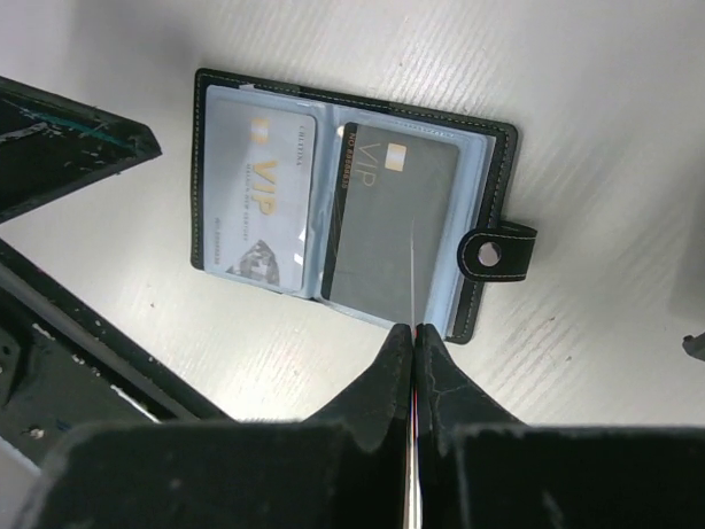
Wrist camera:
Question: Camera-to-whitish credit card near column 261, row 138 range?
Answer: It's about 231 mm away.

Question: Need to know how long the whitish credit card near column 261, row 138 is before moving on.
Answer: That's around 86 mm.

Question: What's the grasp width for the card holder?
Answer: Approximately 99 mm.

